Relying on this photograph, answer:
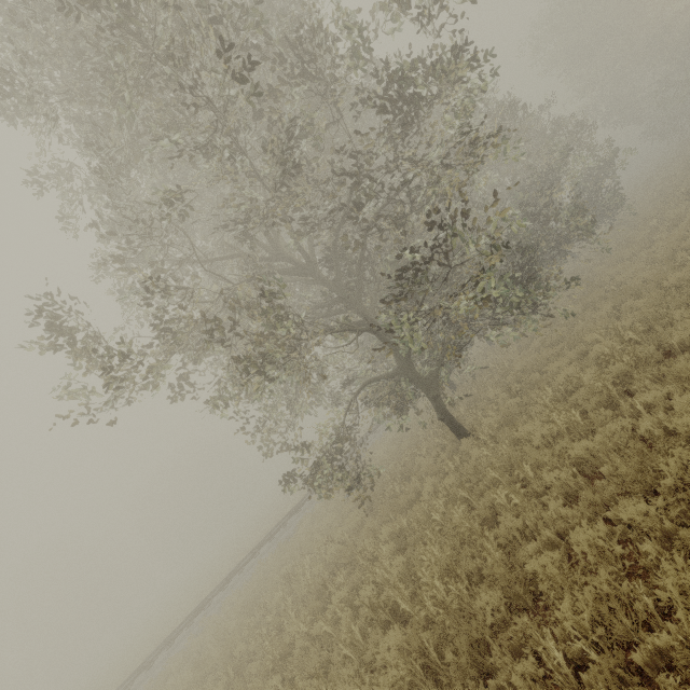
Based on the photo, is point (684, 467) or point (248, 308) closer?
point (684, 467)

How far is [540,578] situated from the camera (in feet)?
15.0

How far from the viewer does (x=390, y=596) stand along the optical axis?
6613 mm

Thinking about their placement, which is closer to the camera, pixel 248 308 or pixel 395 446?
pixel 248 308

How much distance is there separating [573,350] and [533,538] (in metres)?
6.72

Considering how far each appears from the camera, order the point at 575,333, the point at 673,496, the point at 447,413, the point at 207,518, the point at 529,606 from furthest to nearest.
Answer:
the point at 207,518
the point at 575,333
the point at 447,413
the point at 529,606
the point at 673,496

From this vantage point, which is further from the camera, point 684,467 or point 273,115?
point 273,115

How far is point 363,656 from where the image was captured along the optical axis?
636 centimetres

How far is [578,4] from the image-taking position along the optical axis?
27.7m

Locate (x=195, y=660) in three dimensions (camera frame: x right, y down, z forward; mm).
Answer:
(-5742, 12126, 13266)

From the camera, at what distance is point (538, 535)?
584cm

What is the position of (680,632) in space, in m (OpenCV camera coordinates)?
(2.95, 2.53, 3.04)

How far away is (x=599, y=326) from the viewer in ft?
32.0

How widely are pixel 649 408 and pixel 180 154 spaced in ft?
34.0

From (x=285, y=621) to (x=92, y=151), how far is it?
13.1 meters

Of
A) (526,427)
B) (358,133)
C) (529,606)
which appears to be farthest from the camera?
(526,427)

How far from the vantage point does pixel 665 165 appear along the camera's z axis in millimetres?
27734

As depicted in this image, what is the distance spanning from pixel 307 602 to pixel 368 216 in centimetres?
1393

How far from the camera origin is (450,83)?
7688 millimetres

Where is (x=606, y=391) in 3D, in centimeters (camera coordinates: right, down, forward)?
(528, 95, 697)
